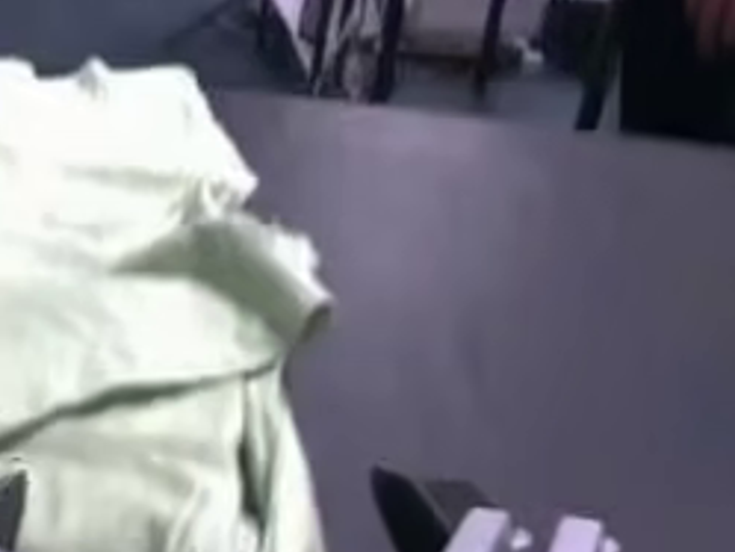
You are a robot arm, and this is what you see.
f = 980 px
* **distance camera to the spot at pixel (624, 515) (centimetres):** 31.9
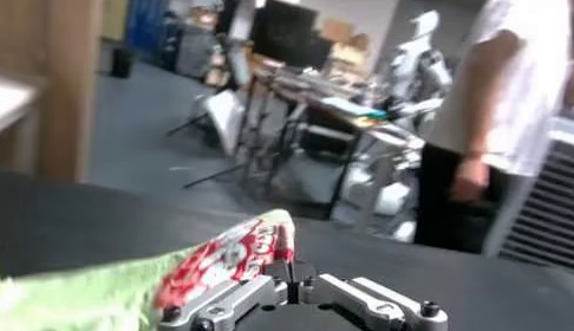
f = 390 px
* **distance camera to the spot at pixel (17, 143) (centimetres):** 102.4
